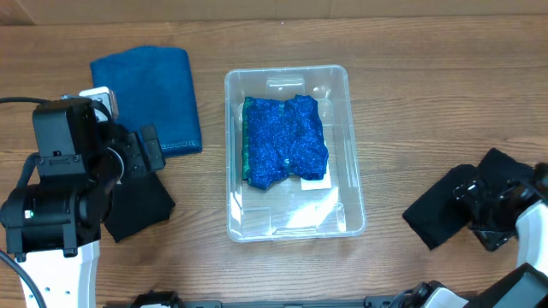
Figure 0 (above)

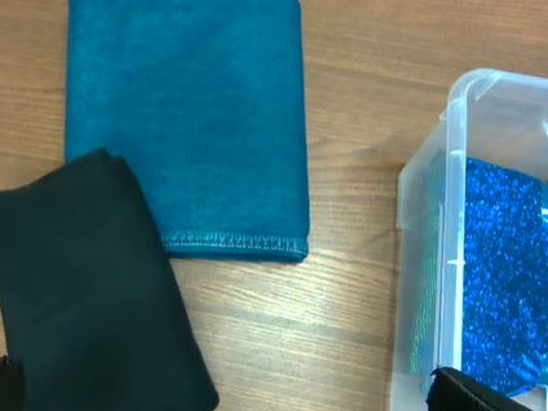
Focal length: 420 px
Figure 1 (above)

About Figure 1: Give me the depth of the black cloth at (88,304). ~13.1 inches
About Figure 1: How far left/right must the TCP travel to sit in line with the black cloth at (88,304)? left 4.3 inches
